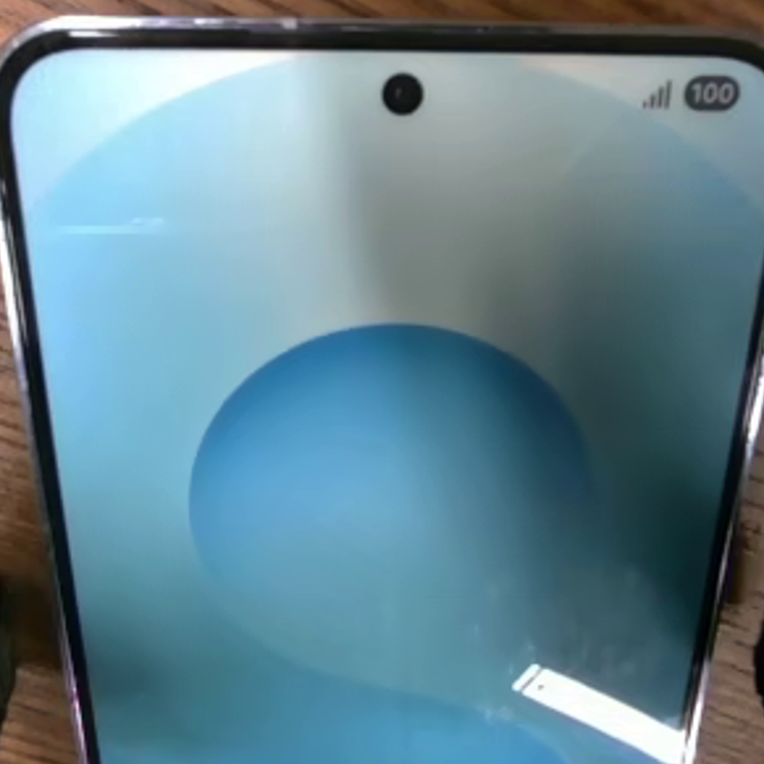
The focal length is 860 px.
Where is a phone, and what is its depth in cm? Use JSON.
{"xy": [395, 245], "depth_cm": 7.9}
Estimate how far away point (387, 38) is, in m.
0.075
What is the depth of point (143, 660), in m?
0.094
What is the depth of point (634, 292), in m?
0.082
